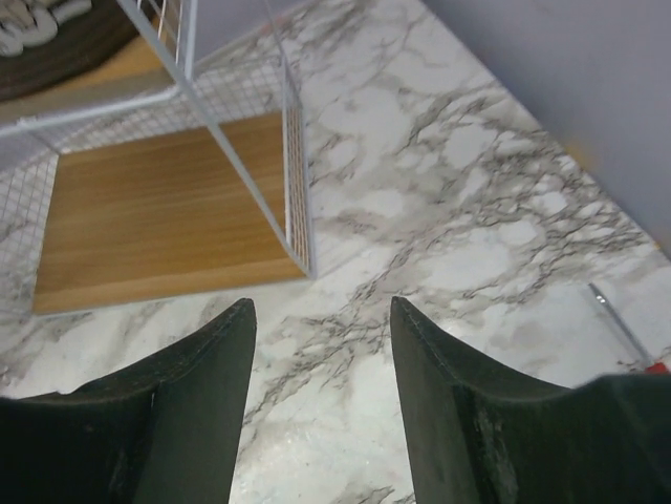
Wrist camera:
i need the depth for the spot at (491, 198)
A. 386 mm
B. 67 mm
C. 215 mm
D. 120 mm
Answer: A
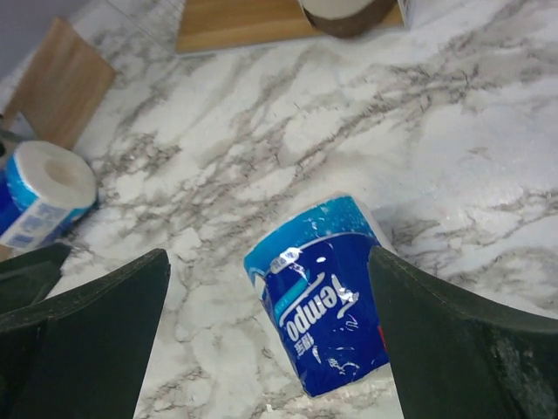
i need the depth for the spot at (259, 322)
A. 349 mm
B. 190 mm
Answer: A
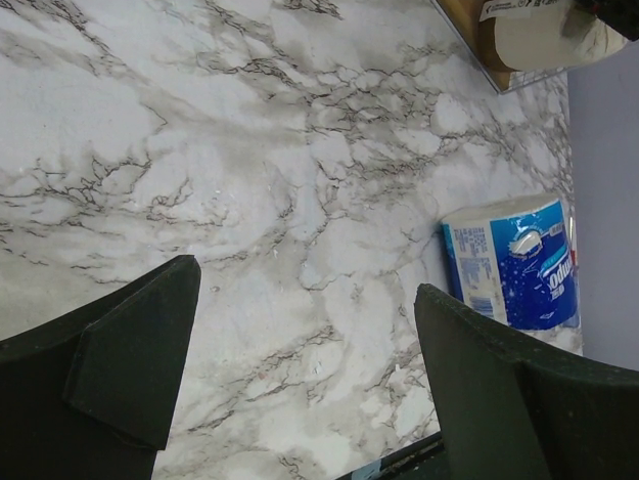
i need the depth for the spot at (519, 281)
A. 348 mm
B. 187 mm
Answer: A
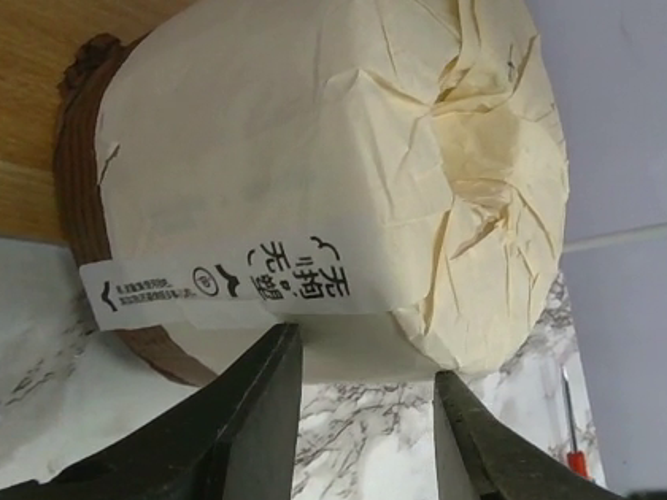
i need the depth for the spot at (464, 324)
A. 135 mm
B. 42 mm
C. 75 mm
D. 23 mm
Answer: A
